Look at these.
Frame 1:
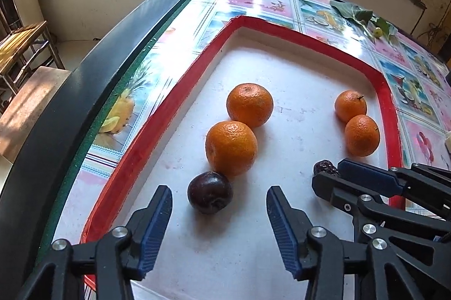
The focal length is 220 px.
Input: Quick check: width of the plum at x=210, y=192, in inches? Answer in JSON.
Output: {"answer_in": 1.0}
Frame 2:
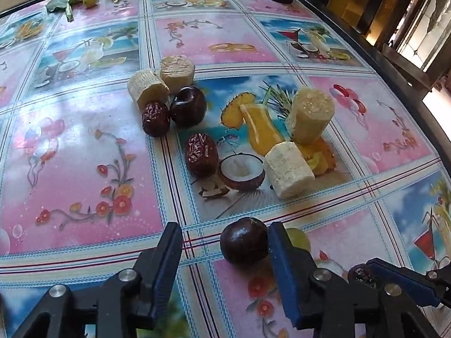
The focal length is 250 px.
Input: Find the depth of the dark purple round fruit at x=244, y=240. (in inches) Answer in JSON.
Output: {"answer_in": 4.5}
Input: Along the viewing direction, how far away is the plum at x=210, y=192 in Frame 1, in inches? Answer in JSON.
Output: {"answer_in": 4.7}
